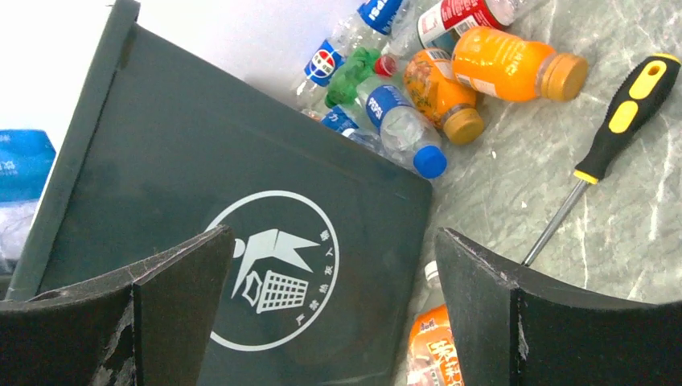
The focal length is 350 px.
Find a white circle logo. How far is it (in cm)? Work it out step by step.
Location: (280, 281)
Edges: (271, 190), (276, 345)
Apparent span = sqrt((276 - 271)^2 + (345 - 190)^2) = 155 px
Real span: about 13.0 cm
Distance = focal length * real span / apparent span = 350 * 13.0 / 155 = 29.4 cm
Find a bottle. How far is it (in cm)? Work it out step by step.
Location: (510, 67)
Edges: (454, 51), (580, 87)
Apparent span = sqrt((580 - 454)^2 + (87 - 51)^2) = 131 px
Real span: about 12.1 cm
Distance = focal length * real span / apparent span = 350 * 12.1 / 131 = 32.3 cm
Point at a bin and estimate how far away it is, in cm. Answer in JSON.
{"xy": [191, 156], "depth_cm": 23.9}
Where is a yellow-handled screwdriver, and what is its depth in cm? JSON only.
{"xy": [642, 92], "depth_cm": 25.1}
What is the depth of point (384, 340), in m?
0.37
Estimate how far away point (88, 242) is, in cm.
20.2
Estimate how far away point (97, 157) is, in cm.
20.4
